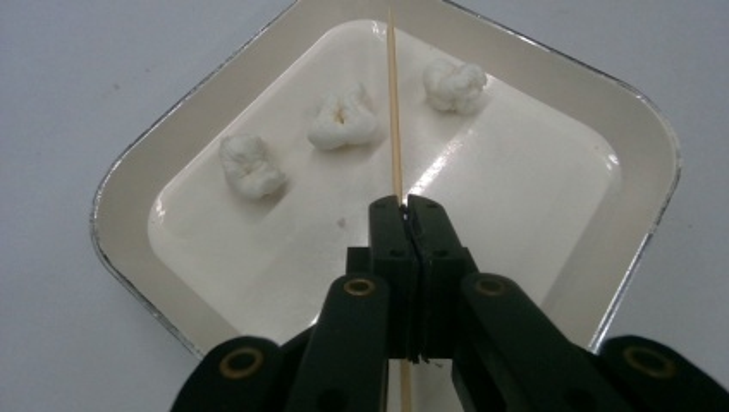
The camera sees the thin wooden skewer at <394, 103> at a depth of 0.147 metres.
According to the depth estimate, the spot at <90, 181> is 0.144 metres from the camera.
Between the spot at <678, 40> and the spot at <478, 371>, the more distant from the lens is the spot at <678, 40>.
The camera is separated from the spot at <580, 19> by 0.166 metres.
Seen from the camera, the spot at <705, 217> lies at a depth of 0.127 metres.
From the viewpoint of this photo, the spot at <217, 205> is 0.135 metres away.
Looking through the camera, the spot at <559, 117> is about 0.142 metres away.
